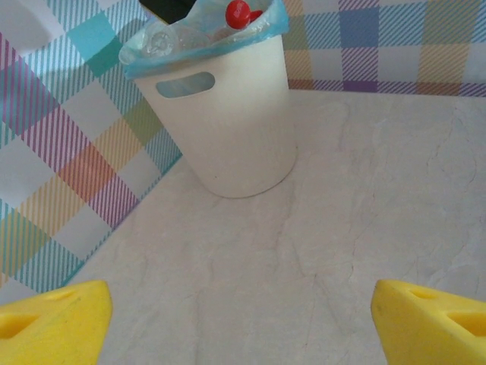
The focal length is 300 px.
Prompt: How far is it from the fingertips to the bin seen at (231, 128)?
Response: Close to 38.8 cm.

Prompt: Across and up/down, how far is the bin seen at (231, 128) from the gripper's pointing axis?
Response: Move 1.0 cm to the left and 5.4 cm down.

